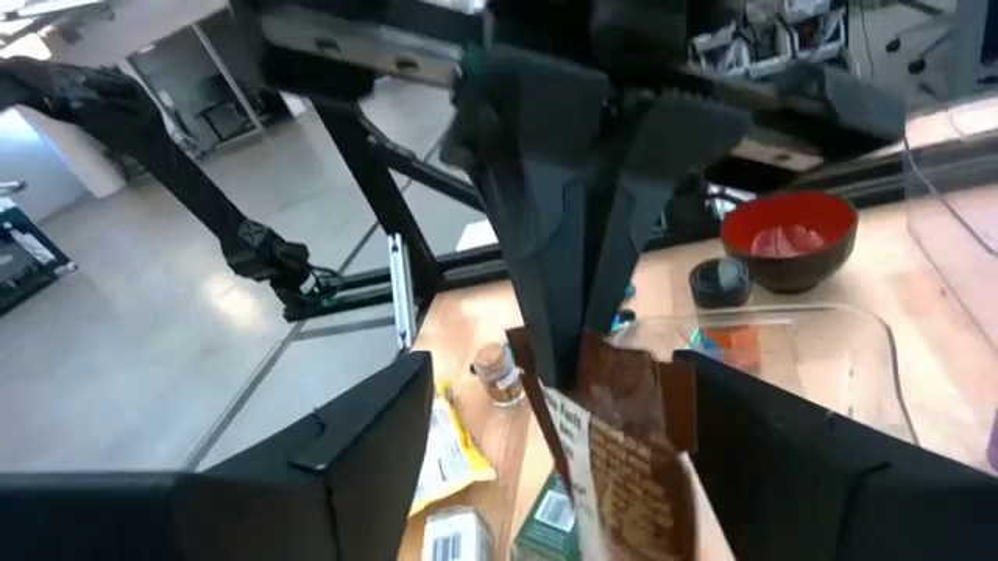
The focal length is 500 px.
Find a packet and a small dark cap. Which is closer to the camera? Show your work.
Packet: at (626, 466), depth ≈ 9.9 cm
Small dark cap: at (721, 281), depth ≈ 38.4 cm
Depths: 9.9 < 38.4
Closer: packet
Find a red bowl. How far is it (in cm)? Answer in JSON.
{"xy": [788, 236], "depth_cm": 49.4}
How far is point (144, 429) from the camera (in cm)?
241.4
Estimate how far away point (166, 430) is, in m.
2.33
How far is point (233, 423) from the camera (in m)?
2.20
